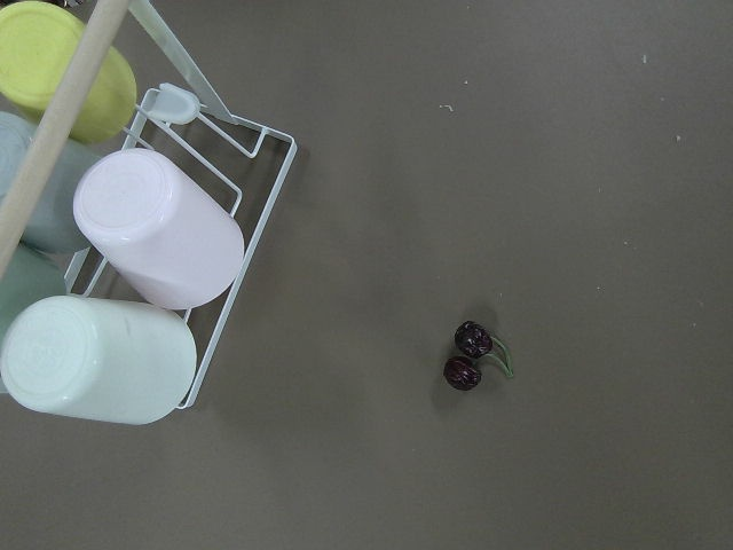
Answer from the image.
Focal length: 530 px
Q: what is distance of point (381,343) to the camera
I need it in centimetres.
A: 40.8 centimetres
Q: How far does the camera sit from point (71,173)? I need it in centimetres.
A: 30.4 centimetres
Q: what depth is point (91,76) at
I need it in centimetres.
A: 27.0 centimetres
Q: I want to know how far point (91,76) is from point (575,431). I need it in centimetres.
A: 38.5 centimetres
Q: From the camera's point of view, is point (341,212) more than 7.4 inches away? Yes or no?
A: Yes
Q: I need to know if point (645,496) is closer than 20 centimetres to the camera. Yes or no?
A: No
